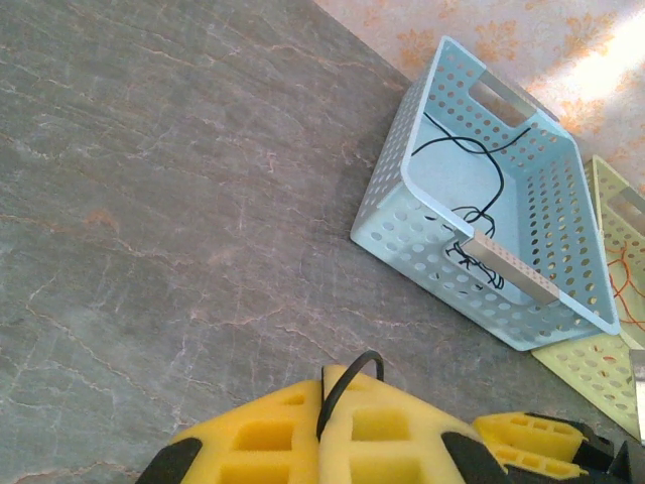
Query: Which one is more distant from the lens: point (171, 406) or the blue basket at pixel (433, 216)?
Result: The blue basket at pixel (433, 216).
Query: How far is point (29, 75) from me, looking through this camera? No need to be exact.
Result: 26 cm.
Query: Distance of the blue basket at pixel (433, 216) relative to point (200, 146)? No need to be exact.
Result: 18 cm.
